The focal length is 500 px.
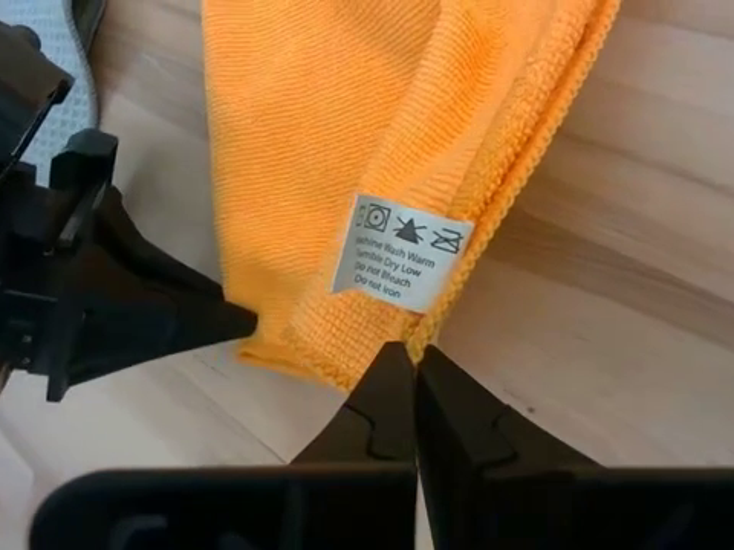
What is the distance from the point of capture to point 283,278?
206 mm

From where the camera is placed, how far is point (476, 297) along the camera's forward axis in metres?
0.174

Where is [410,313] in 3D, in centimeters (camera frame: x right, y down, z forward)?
(1.1, 1.0, 12.9)

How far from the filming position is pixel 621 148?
0.149 m

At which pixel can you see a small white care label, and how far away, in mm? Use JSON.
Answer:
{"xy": [404, 251], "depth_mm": 123}

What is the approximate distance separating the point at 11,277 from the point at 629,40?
205 millimetres

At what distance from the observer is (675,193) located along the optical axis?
14.3 cm

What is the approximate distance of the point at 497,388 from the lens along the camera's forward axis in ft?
0.561

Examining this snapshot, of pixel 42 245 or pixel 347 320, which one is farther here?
pixel 42 245

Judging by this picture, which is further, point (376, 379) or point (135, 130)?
point (135, 130)

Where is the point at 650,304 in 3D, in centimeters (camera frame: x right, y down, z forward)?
(8.5, 0.9, 14.7)

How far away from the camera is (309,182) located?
0.652 feet

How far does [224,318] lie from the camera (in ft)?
0.666

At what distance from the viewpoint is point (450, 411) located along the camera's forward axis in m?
0.074

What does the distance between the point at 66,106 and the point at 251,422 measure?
0.207 metres

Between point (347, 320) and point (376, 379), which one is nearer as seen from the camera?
point (376, 379)

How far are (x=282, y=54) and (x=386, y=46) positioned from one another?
1.71 inches

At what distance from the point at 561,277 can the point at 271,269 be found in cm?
11.4
